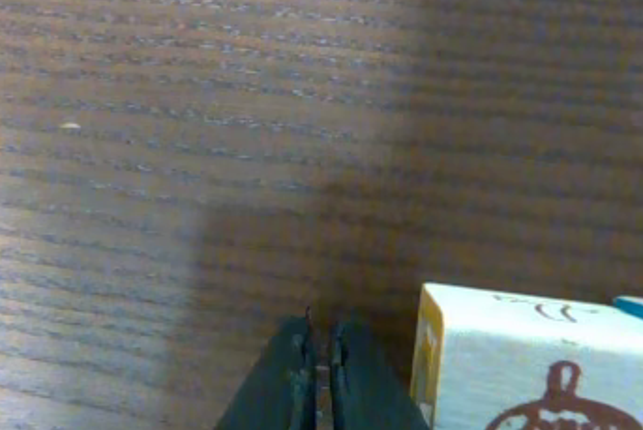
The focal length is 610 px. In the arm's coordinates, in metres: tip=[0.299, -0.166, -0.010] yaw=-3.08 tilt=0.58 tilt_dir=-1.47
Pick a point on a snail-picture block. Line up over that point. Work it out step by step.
Snail-picture block: pixel (559, 385)
Spot straight below the gripper: (321, 344)
Error right in the image ≈ 0.029 m
Error up in the image ≈ 0.001 m
Image right, in the arm's axes = (cos(yaw), sin(yaw)) = (cos(-3.08), sin(-3.08)) = (-0.998, -0.062)
Image up, in the arm's axes = (-sin(yaw), cos(yaw)) = (0.062, -0.998)
Move = error right · image right + error up · image up = 0.029 · (-0.998, -0.062) + 0.001 · (0.062, -0.998) = (-0.029, -0.003) m
New position = tip + move = (0.299, -0.166) + (-0.029, -0.003) = (0.270, -0.169) m
Distance to move = √((-0.029)² + (-0.003)²) = 0.029 m
Lined up before the move (within 0.02 m)? 0.029 ≥ 0.02, so no
